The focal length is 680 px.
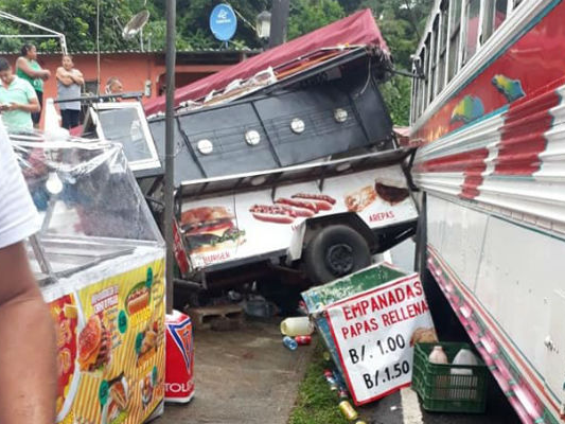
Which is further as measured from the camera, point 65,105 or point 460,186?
point 65,105

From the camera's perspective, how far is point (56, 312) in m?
3.07

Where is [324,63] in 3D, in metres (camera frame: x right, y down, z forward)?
(0.47, -1.64, 7.51)

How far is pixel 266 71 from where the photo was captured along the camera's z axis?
7.83 meters

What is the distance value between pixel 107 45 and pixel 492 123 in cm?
1869

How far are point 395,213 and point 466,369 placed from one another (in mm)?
3146

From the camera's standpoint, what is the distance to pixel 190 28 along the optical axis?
2673 cm

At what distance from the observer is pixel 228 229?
686 cm

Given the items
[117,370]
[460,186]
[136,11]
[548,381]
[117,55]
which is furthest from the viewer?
[136,11]

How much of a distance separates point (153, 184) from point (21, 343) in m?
5.68

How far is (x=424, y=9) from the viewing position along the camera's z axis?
32.2m

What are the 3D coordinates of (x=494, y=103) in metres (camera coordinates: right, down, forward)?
(1.13, -0.58, 3.60)

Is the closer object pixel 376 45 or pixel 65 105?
pixel 376 45

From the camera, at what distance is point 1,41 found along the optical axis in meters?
19.1

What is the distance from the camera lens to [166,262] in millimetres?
4884

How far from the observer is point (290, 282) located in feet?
25.3

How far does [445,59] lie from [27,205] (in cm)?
549

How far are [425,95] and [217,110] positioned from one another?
2.59 meters

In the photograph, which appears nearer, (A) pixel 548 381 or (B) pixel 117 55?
(A) pixel 548 381

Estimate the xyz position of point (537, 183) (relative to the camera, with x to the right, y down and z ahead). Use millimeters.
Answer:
(988, -109, 2620)

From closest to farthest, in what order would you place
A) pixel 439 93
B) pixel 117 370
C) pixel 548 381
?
pixel 548 381 → pixel 117 370 → pixel 439 93

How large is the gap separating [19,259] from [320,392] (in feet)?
13.1

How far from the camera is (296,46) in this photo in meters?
8.70
